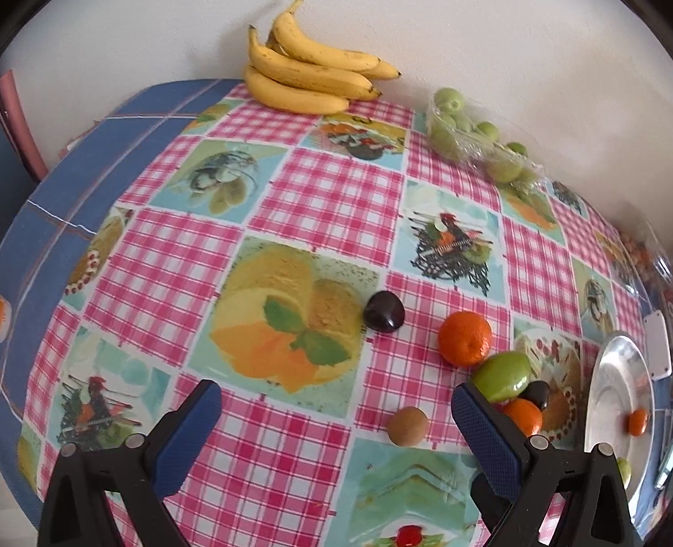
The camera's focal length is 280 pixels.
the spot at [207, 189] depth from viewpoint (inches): 9.8
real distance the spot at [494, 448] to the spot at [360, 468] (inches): 4.5
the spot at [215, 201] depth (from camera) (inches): 9.5
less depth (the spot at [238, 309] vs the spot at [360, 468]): spot at [360, 468]
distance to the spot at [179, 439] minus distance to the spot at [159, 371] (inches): -3.8
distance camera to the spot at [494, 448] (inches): 2.6
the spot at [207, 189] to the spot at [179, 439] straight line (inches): 9.6
